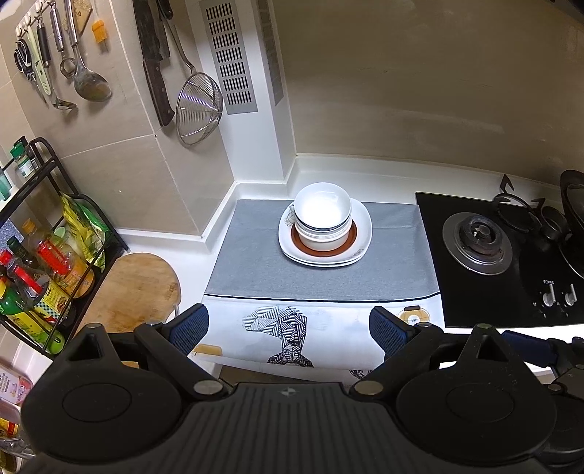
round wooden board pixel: column 135, row 288
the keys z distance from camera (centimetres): no keys in this image
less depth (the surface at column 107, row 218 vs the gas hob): gas hob
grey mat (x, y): column 256, row 263
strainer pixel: column 199, row 109
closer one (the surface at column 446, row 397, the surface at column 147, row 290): surface at column 446, row 397
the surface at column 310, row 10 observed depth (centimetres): 48
